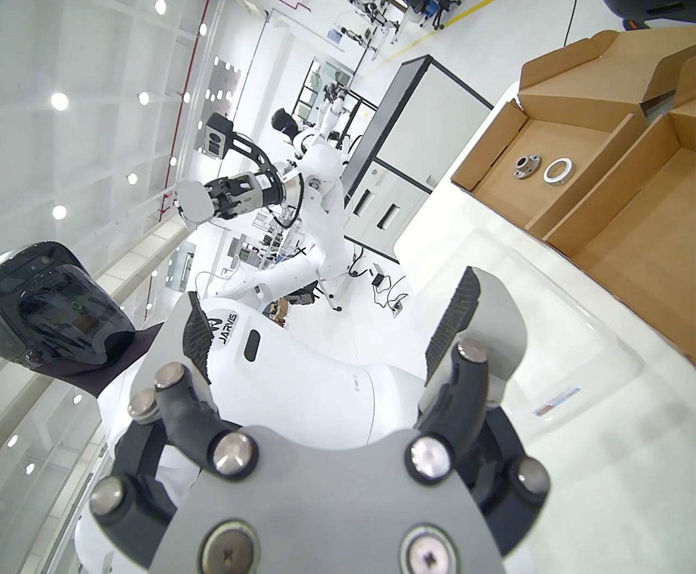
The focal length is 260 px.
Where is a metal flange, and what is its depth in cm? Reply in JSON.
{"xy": [526, 165], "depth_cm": 52.0}
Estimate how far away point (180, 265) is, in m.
5.342
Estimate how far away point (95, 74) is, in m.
2.786
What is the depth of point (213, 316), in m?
0.457
